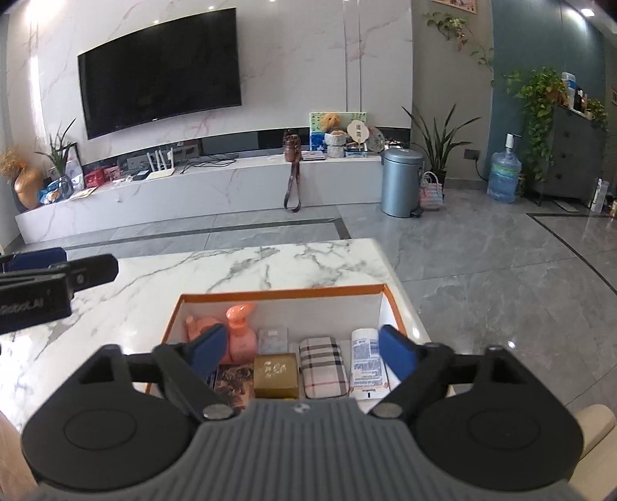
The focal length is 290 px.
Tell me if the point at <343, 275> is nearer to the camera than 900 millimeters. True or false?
true
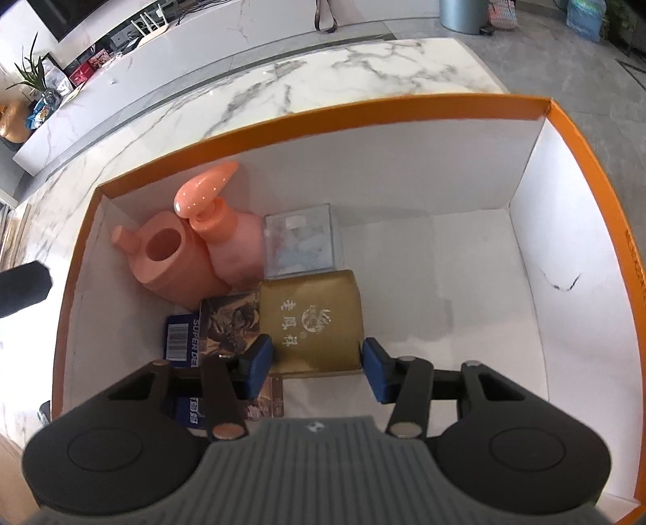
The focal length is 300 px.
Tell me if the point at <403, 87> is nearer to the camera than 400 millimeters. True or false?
true
